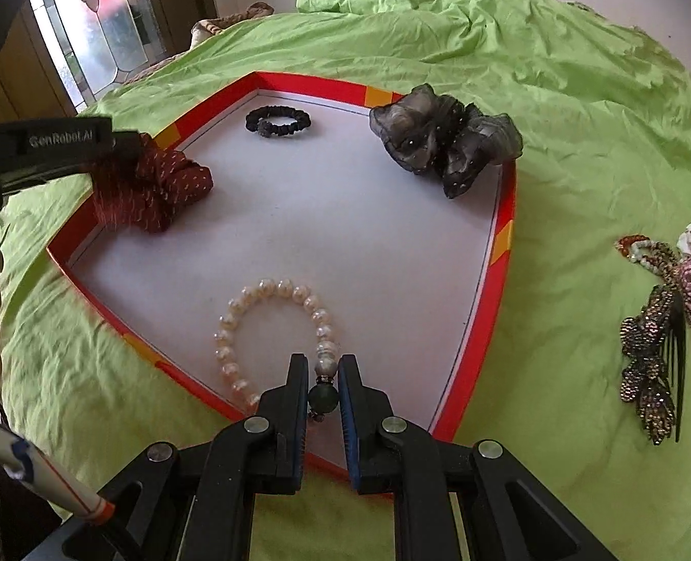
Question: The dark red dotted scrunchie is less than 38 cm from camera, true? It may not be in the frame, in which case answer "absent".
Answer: yes

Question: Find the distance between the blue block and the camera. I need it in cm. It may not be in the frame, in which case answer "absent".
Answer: absent

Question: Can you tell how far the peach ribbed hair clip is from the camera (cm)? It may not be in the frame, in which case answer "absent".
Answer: absent

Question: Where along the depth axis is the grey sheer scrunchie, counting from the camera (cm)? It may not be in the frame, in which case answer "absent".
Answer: 18.5

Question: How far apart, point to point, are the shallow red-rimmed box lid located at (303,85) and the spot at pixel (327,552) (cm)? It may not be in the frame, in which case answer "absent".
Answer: 35.2

